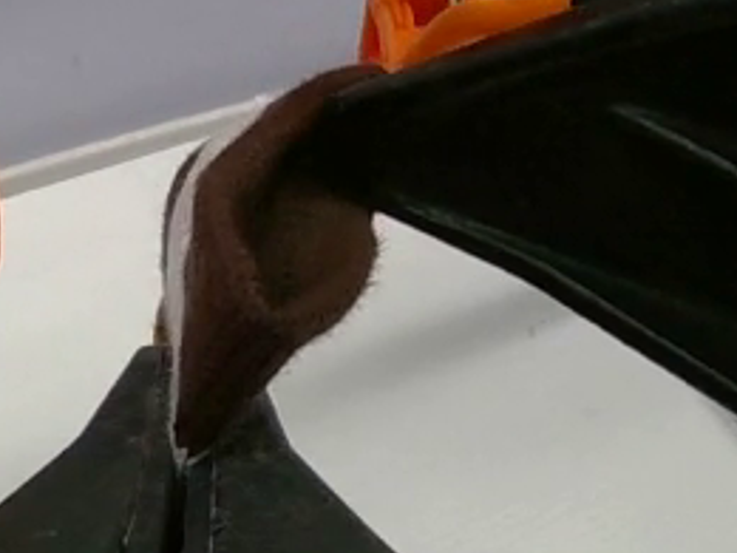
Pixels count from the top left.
Question: How far into the scene is the point at (443, 276), counting from the camera? In cm, please. Return JSON.
Answer: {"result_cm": 58.6}

Question: Checking: how far is the point at (211, 503) from the point at (228, 32)? In cm, please. Return JSON.
Answer: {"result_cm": 55.6}

Question: From where the camera is, is the point at (676, 202) the more distant one compared to the point at (211, 503)? Return JSON.
Answer: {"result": true}

